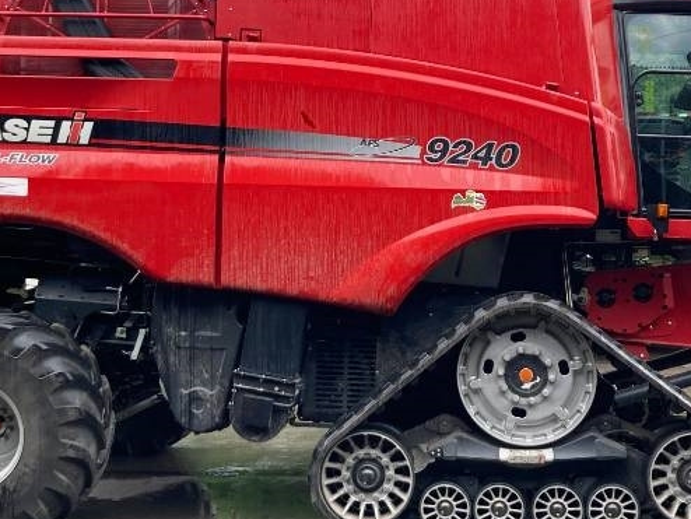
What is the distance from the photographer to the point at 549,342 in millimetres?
5545

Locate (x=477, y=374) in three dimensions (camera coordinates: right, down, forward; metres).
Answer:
(0.66, 0.57, 5.58)

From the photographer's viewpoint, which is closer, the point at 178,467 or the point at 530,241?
the point at 530,241

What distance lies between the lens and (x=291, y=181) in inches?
217

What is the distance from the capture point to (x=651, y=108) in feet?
19.3

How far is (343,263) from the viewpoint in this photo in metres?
5.53

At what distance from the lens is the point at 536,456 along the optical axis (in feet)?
17.8

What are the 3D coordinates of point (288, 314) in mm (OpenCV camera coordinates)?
(-291, 279, 5761)

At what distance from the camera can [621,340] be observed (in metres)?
6.19

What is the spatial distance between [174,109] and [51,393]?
1528mm

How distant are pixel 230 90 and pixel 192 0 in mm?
694

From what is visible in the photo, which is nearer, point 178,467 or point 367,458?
point 367,458

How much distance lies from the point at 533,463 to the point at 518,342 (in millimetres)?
596

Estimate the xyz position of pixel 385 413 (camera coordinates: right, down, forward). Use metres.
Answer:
(0.21, 0.80, 5.84)

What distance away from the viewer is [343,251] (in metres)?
5.52

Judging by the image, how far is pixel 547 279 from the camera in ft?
19.9

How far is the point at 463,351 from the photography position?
5.55 m

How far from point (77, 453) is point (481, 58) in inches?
112

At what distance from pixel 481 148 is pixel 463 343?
0.97 metres

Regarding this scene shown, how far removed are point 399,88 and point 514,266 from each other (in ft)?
4.06

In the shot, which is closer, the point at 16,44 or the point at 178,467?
the point at 16,44
